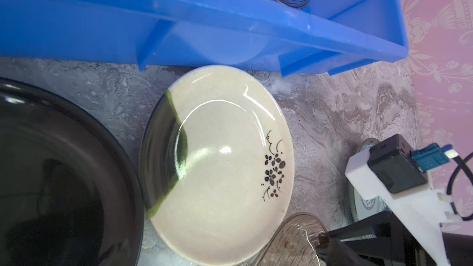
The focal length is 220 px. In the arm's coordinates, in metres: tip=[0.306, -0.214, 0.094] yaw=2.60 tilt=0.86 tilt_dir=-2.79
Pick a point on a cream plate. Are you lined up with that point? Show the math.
Cream plate: pixel (219, 166)
Spot straight below the gripper: (171, 221)
Offset right in the picture ~ 0.046 m
Offset up in the picture ~ 0.034 m
Picture right, in the arm's axes = (cos(yaw), sin(yaw)) = (cos(2.60), sin(2.60)) = (-0.857, 0.516)
Picture up, in the arm's axes = (-sin(yaw), cos(yaw)) = (-0.516, -0.857)
Move = offset right * picture right + offset up * picture up = 0.046 * (-0.857, 0.516) + 0.034 * (-0.516, -0.857) = (-0.057, -0.005) m
New position = tip + move = (0.306, -0.214) + (-0.057, -0.005) = (0.249, -0.219) m
Distance to move = sqrt((-0.057)**2 + (-0.005)**2) = 0.057 m
Lined up (within 0.02 m)? 0.057 >= 0.02, so no
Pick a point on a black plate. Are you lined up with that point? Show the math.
Black plate: pixel (6, 206)
Spot straight below the gripper: (171, 221)
Offset right in the picture ~ -0.085 m
Offset up in the picture ~ 0.015 m
Picture right, in the arm's axes = (cos(yaw), sin(yaw)) = (cos(2.60), sin(2.60)) = (-0.857, 0.516)
Picture up, in the arm's axes = (-sin(yaw), cos(yaw)) = (-0.516, -0.857)
Move = offset right * picture right + offset up * picture up = -0.085 * (-0.857, 0.516) + 0.015 * (-0.516, -0.857) = (0.065, -0.057) m
New position = tip + move = (0.306, -0.214) + (0.065, -0.057) = (0.371, -0.271) m
Distance to move = sqrt(0.065**2 + (-0.057)**2) = 0.086 m
Lined up (within 0.02 m)? 0.086 >= 0.02, so no
